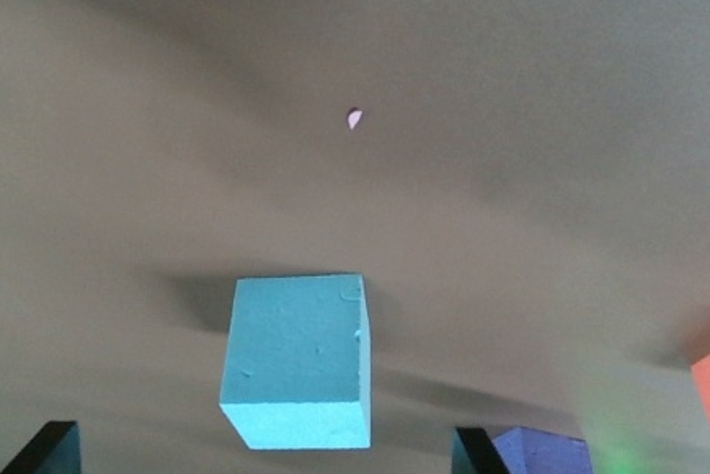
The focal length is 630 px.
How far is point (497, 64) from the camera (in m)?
0.194
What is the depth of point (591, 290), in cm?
29.2
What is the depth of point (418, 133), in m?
0.218
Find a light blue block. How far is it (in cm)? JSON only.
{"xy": [296, 375], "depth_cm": 26.5}
